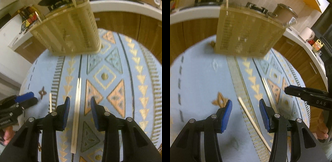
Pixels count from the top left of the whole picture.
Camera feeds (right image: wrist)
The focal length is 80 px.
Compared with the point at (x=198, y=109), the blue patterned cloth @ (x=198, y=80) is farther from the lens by 3 cm.
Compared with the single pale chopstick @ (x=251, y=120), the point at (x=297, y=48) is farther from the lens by 53 cm.
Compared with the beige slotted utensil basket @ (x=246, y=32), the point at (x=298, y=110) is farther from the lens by 7 cm.
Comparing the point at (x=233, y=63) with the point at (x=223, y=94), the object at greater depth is the point at (x=233, y=63).
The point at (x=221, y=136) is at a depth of 12 cm.
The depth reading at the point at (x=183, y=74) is 14 cm.
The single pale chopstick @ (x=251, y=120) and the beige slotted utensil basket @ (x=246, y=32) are 21 cm apart.
